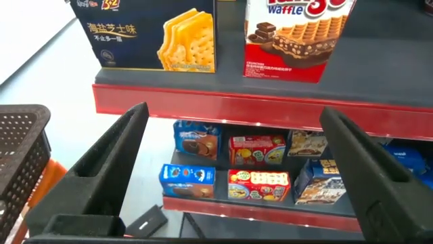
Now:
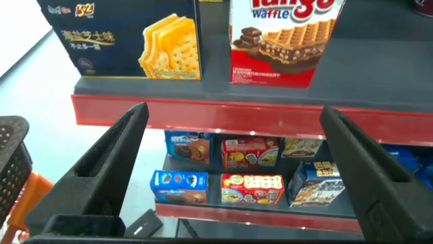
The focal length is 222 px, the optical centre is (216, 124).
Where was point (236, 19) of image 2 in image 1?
[252, 15]
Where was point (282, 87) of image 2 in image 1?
[293, 81]
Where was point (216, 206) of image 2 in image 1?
[222, 201]
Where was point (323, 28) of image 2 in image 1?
[335, 24]
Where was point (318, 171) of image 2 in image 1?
[325, 168]
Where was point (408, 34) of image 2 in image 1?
[417, 35]
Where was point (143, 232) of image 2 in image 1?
[148, 227]
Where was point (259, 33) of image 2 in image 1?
[273, 28]
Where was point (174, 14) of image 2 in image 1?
[194, 9]
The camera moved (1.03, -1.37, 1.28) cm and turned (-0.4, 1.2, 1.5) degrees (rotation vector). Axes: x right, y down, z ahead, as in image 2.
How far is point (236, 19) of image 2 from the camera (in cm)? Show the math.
In image 1: (252, 15)
Lens distortion: small
With the camera's turn undone = (252, 15) rotated by (0.4, -1.2, -1.5) degrees = (244, 13)
Parallax in x = 244 - 236 = 8 px, too small to triangulate
Depth ≈ 21.2 cm
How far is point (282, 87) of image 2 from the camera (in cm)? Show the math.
In image 1: (293, 81)
Lens distortion: small
With the camera's turn undone = (293, 81) rotated by (0.4, -1.2, -1.5) degrees = (287, 78)
Parallax in y = 78 - 87 = -9 px, too small to triangulate
Depth ≈ 27.3 cm
